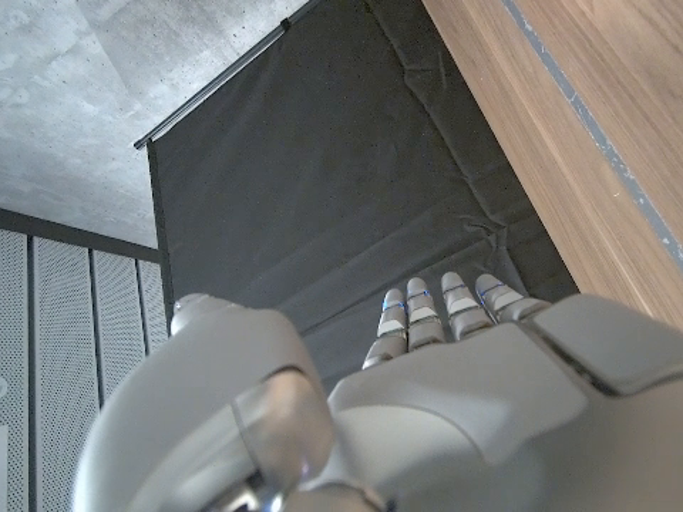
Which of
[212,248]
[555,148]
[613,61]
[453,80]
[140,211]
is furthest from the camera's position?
[140,211]

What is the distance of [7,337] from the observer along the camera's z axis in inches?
45.83

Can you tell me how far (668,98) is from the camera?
0.19 meters

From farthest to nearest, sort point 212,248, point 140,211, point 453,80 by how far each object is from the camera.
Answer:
point 140,211 → point 212,248 → point 453,80

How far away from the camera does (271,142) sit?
0.85 meters

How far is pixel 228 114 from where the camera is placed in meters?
0.95

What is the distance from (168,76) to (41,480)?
3.931ft

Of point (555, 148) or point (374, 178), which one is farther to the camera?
point (374, 178)

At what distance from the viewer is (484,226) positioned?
55.4 cm

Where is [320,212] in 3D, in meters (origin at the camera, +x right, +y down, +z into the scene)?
(-0.042, -0.089, 0.727)

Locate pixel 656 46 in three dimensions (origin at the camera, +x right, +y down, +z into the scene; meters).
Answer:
(0.207, -0.127, 0.187)

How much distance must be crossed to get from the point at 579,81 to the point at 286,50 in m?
0.82

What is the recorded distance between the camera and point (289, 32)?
926mm

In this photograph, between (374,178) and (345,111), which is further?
(345,111)

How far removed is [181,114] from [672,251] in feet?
3.90

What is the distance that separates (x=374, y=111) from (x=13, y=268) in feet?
4.52

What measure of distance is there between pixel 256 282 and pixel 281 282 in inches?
2.64

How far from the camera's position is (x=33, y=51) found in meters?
0.92

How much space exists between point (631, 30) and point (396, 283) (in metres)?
0.46

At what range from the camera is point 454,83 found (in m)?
0.65

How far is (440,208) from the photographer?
601 mm

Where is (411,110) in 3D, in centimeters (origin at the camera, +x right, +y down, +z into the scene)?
(15.7, -29.3, 68.5)

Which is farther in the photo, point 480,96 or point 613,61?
point 480,96
